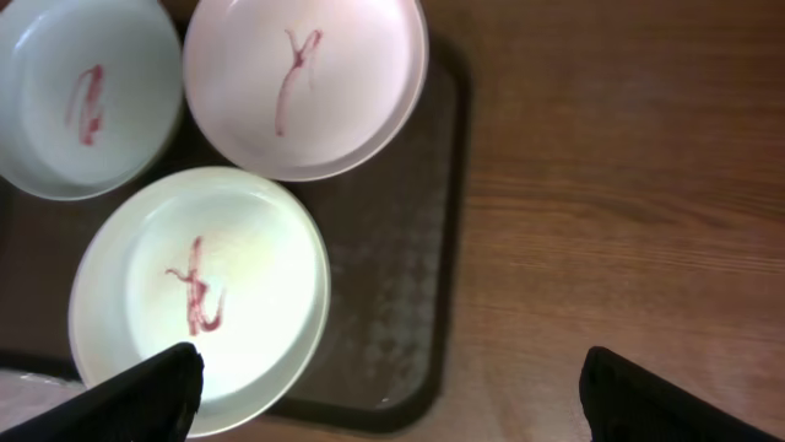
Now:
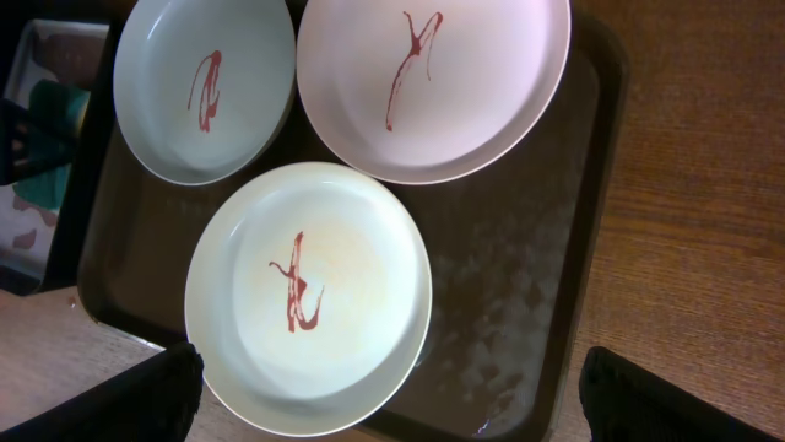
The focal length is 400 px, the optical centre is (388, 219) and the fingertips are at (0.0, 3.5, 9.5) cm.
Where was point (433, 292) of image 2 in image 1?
[330, 280]
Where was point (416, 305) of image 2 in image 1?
[316, 294]
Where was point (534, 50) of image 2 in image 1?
[399, 62]
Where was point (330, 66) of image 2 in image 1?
[221, 77]
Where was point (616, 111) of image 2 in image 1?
[469, 110]
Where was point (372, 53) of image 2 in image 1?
[258, 65]
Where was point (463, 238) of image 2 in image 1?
[355, 228]
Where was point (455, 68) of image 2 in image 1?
[335, 78]
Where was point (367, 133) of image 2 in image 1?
[259, 138]
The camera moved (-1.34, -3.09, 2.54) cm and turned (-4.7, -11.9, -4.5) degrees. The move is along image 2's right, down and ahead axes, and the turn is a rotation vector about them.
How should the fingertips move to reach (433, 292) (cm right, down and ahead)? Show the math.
In image 1: (330, 280)
Lens distortion: small
Corrected for the turn = (330, 280) rotated by (4.7, 11.9, 4.5) degrees = (410, 245)
Disparity in y = 245 − 292 = -47 px
Pixels from centre = 245 − 219 = 26 px
Depth = (focal length × move down − pixels from centre × move ahead) / disparity = (400 × (-3.09) − 26 × 2.54) / (-47) = (-1236 − 66.04) / (-47) = -1302.04 / (-47) = 27.7 cm
Right of the camera = (x − centre x) × depth / focal length = (433 − 388) × 27.7 / 400 = 3.1 cm
Down from the camera = (y − centre y) × depth / focal length = (292 − 219) × 27.7 / 400 = 5.1 cm
Offset = (right, down, depth) − fingertips = (3.1, 5.1, 27.7) − (0.0, 3.5, 9.5) = (3.1, 1.6, 18.2) cm
Is that point where the fingertips would close? no
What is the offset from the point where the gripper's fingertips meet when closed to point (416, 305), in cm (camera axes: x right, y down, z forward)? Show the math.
In image 1: (316, 294)
Lens distortion: small
Corrected for the turn = (316, 294) rotated by (4.7, 11.9, 4.5) degrees = (396, 257)
Disparity in y = 257 − 305 = -48 px
Pixels from centre = 257 − 219 = 38 px
Depth = (focal length × move down − pixels from centre × move ahead) / disparity = (400 × (-3.09) − 38 × 2.54) / (-48) = (-1236 − 96.52) / (-48) = -1332.52 / (-48) = 27.8 cm
Right of the camera = (x − centre x) × depth / focal length = (416 − 388) × 27.8 / 400 = 1.9 cm
Down from the camera = (y − centre y) × depth / focal length = (305 − 219) × 27.8 / 400 = 6.0 cm
Offset = (right, down, depth) − fingertips = (1.9, 6.0, 27.8) − (0.0, 3.5, 9.5) = (1.9, 2.5, 18.3) cm
Is that point where the fingertips would close? no
